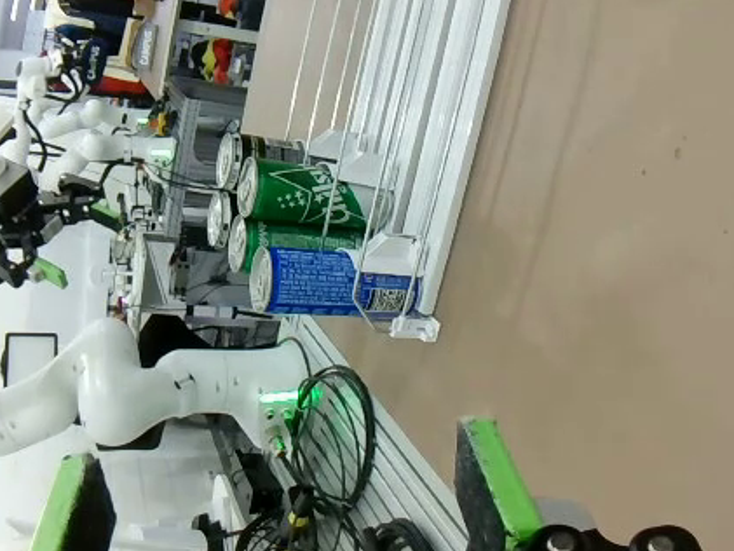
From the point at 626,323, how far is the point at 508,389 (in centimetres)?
11.5

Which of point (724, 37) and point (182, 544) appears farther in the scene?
point (182, 544)

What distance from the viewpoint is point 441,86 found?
522mm

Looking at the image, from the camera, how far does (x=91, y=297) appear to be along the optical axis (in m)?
2.575

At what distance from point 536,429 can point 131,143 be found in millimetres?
2540

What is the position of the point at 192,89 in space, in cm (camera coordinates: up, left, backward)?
(83.3, 77.2, -267.8)

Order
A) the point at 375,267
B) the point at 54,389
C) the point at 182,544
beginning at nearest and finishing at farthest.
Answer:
the point at 375,267 < the point at 54,389 < the point at 182,544

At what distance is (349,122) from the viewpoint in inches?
26.99

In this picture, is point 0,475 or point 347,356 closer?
point 347,356

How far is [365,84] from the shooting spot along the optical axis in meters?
0.651

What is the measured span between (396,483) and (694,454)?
0.585 meters

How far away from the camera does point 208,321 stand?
3.073 metres

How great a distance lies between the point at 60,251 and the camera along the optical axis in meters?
2.561

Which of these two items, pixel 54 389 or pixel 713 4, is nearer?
pixel 713 4

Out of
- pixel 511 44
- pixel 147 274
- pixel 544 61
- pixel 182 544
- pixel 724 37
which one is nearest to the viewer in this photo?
pixel 724 37

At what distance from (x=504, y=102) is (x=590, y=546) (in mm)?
410

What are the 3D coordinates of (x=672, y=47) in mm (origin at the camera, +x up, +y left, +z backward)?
(129, -177, -320)

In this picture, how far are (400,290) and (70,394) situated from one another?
2.321 ft

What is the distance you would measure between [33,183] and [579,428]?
0.578 metres

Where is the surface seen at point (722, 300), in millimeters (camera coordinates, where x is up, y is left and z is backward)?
(-13, -182, -290)

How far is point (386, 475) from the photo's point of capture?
0.858 metres

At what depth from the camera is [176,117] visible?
2.641 metres

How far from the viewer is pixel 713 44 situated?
29.4 centimetres
